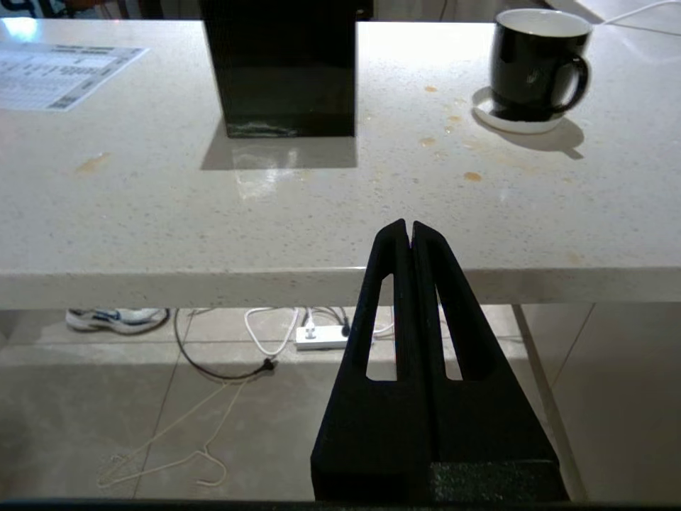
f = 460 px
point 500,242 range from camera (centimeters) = 35.2
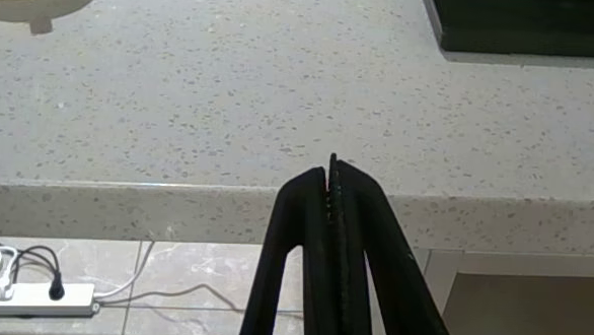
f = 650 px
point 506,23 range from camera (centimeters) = 43.7
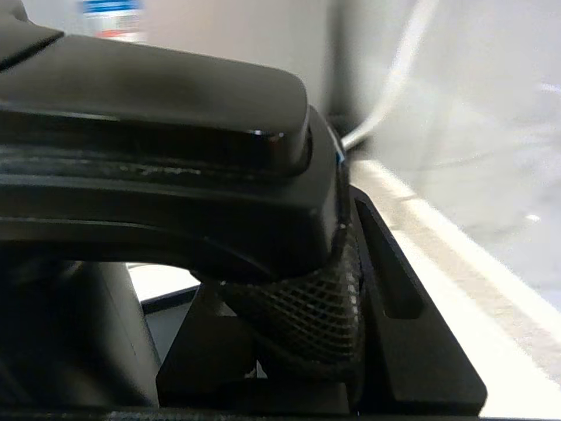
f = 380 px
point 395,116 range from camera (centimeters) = 44.8
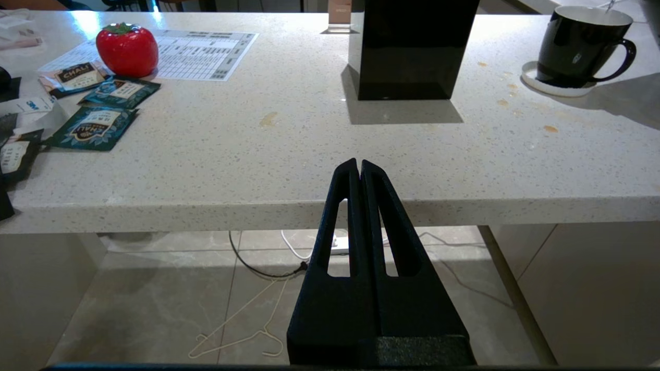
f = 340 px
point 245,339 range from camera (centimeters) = 106.9
